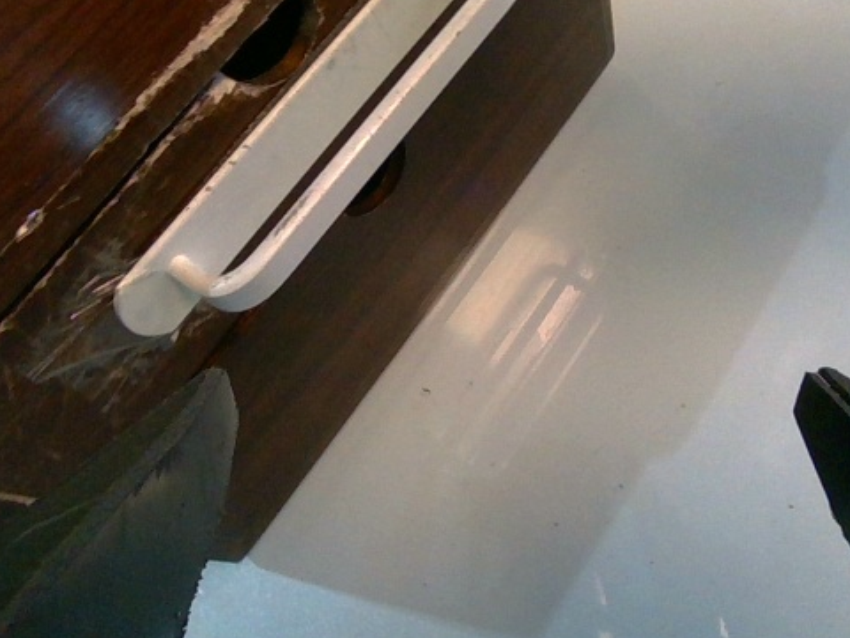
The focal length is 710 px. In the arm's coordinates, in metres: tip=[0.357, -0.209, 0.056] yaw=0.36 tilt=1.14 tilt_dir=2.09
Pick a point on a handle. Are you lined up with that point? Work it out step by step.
Handle: pixel (332, 130)
Where the gripper would land if lowered straight down: (644, 603)
Offset right in the picture ~ -0.075 m
Offset up in the picture ~ 0.133 m
Picture right, in the arm's axes = (cos(yaw), sin(yaw)) = (cos(0.36), sin(0.36)) = (0.936, 0.352)
Picture up, in the arm's axes = (-sin(yaw), cos(yaw)) = (-0.352, 0.936)
Move = offset right * picture right + offset up * picture up = -0.075 * (0.936, 0.352) + 0.133 * (-0.352, 0.936) = (-0.117, 0.098) m
Goal = tip + move = (0.357, -0.209) + (-0.117, 0.098) = (0.240, -0.111) m
Distance to move = sqrt((-0.117)**2 + 0.098**2) = 0.153 m
Lined up (within 0.02 m)? 0.153 >= 0.02, so no
